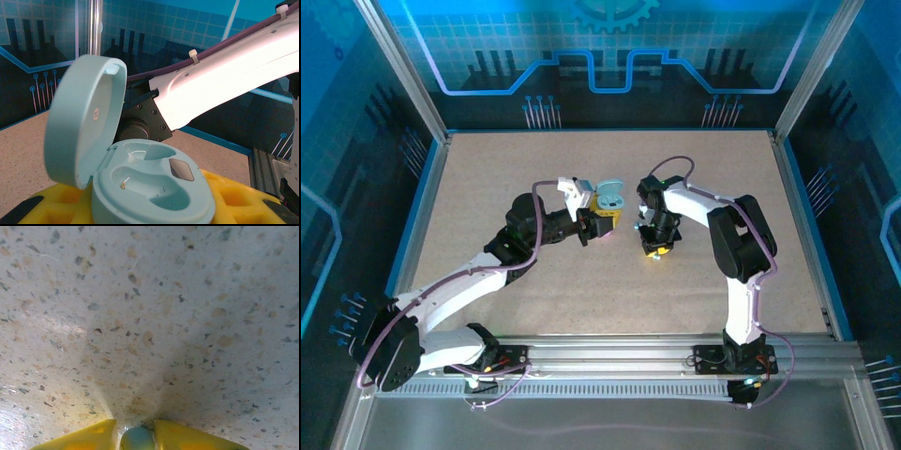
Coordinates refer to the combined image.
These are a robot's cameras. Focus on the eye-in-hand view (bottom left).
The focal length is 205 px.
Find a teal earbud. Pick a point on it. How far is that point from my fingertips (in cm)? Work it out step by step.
Where the fingertips would meet: pixel (135, 429), depth ≈ 9.3 cm
Teal earbud: pixel (137, 449), depth ≈ 8.2 cm
Forward = object depth - fingertip depth = 8.2 - 9.3 = -1.1 cm
Right of the fingertips ≈ 0.0 cm
Down from the fingertips ≈ 0.4 cm
Total distance = √(forward² + right² + down²) = √((-1.1)² + 0.0² + 0.4²) = 1.2 cm
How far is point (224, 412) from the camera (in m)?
0.080
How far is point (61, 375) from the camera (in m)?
0.081
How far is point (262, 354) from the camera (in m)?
0.064
